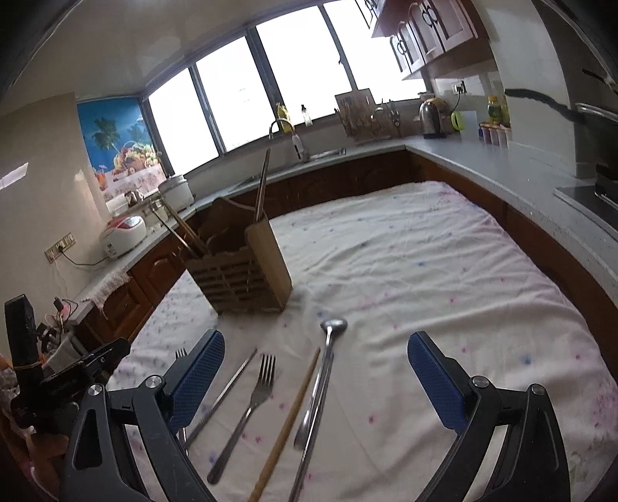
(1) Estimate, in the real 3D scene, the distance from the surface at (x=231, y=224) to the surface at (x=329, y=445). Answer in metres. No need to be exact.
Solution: approximately 0.33 metres
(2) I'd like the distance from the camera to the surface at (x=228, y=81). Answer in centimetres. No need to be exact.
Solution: approximately 156 centimetres
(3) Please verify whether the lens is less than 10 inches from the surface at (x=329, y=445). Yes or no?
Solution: yes
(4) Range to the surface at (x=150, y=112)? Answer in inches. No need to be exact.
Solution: approximately 65 inches
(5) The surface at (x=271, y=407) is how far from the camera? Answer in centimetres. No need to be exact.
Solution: approximately 22 centimetres
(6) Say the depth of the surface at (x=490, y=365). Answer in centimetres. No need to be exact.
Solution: approximately 17 centimetres
